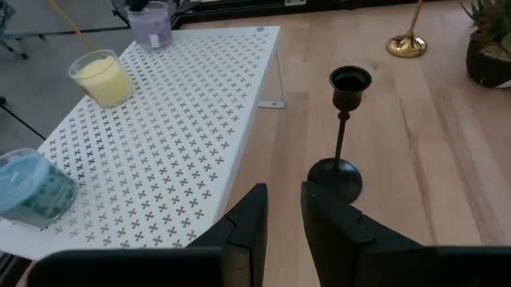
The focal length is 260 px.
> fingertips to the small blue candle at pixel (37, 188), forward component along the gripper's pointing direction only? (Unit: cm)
7 centimetres.
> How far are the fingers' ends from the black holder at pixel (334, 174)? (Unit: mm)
239 millimetres.
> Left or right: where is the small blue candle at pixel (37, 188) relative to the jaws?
Left.
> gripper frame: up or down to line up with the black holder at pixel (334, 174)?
Down.
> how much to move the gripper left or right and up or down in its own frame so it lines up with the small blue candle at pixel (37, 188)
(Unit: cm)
17 centimetres to the left, then 4 centimetres down.
